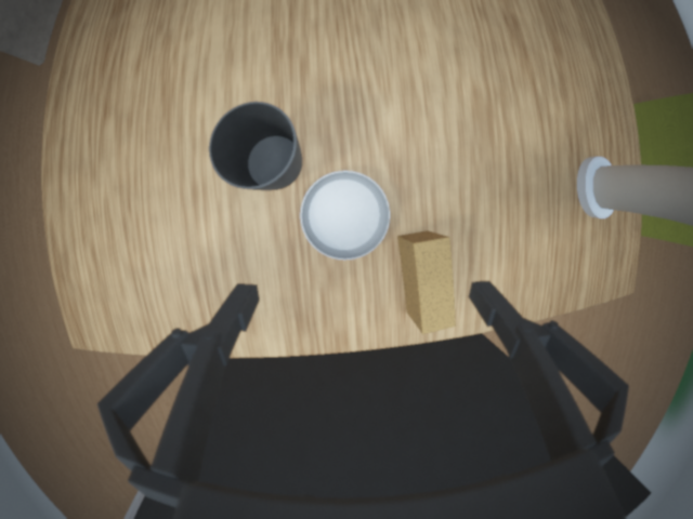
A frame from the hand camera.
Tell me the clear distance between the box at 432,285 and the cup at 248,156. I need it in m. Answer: Around 0.116 m.
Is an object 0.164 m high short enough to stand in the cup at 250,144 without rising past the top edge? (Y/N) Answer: N.
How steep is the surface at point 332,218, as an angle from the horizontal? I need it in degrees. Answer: Around 0°.
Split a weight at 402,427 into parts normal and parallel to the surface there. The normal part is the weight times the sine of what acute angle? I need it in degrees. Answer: Around 0°.
